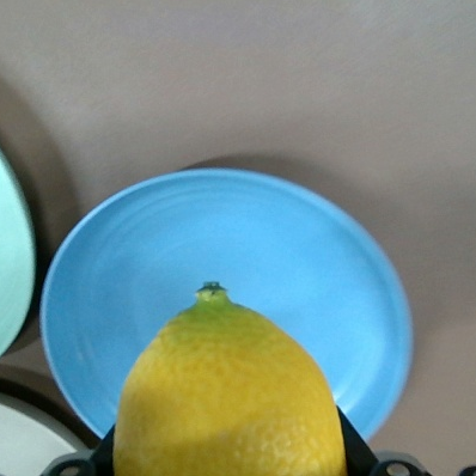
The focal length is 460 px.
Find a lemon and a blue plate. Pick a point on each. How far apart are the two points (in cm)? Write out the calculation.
Lemon: at (229, 444), depth ≈ 10.3 cm
Blue plate: at (292, 258), depth ≈ 24.8 cm
Difference in the image plane ≈ 4.4 cm
Depth difference = 24.8 − 10.3 = 14.5 cm
Total distance = √(difference in the image plane² + depth difference²) = √(4.4² + 14.5²) = 15.2 cm
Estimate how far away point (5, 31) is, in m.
0.223
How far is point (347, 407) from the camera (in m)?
0.273
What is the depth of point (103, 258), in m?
0.253
